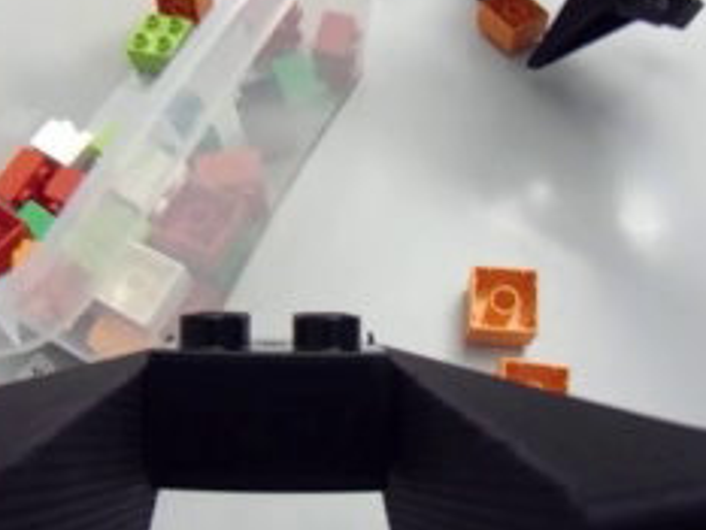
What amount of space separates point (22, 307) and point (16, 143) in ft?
0.743

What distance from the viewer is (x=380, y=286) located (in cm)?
33.3

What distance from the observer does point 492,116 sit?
1.232ft

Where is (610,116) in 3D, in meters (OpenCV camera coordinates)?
(0.152, -0.082, 0.374)

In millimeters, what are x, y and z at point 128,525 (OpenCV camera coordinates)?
(-28, 35, 83)

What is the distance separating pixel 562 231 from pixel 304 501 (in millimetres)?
182

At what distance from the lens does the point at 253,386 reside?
93 mm

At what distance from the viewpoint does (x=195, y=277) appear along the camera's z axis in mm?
264

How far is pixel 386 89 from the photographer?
38.6cm

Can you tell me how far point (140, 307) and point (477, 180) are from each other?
19.9cm

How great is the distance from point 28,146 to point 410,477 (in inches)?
12.52

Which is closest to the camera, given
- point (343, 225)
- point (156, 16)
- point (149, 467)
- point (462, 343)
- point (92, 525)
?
point (92, 525)

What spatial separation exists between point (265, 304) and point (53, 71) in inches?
6.76

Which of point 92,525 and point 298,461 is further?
point 298,461

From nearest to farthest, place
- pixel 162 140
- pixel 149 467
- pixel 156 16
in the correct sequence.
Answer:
pixel 149 467 < pixel 162 140 < pixel 156 16

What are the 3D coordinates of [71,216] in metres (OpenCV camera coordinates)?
(-0.064, -0.010, 0.148)

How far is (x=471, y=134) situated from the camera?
1.214ft

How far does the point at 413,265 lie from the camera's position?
0.337 m

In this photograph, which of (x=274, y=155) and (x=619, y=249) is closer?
(x=274, y=155)

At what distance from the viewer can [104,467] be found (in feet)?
0.235

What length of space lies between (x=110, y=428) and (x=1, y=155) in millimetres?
300

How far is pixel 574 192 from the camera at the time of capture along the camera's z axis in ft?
1.159

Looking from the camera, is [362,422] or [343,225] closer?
[362,422]
